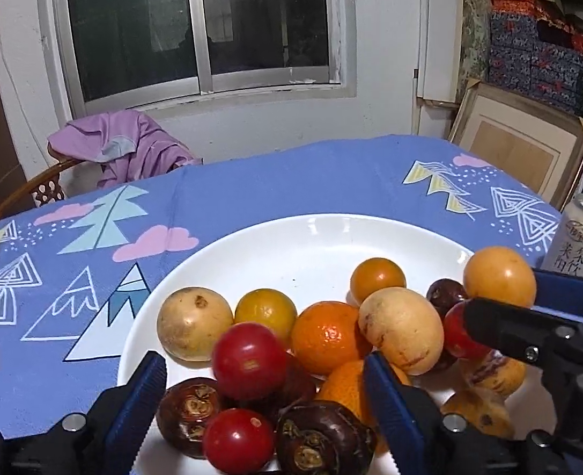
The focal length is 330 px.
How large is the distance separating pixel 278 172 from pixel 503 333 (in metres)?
0.354

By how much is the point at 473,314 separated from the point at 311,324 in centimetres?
8.2

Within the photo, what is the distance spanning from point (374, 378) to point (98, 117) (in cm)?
103.3

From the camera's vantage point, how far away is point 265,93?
3.939ft

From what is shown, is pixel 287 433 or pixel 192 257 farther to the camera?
pixel 192 257

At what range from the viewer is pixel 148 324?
177 millimetres

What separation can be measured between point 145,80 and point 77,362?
126.9 cm

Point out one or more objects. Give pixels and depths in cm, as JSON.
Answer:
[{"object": "white plate", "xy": [323, 242], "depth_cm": 26.5}, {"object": "mandarin", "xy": [325, 344], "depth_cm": 15.7}]

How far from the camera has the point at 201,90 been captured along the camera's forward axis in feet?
3.911

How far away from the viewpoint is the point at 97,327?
21.4 cm

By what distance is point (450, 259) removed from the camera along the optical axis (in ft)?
0.772

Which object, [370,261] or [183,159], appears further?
[183,159]

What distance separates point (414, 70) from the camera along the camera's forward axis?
1.230 m

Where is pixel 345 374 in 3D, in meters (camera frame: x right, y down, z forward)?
(0.024, 0.057, 0.131)

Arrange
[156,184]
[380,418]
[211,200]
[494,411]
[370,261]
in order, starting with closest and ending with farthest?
[380,418], [494,411], [370,261], [211,200], [156,184]

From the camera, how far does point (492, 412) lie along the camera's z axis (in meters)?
0.119

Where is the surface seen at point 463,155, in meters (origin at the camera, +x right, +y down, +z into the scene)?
(0.282, -0.140, 0.477)

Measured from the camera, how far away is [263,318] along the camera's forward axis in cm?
17.5
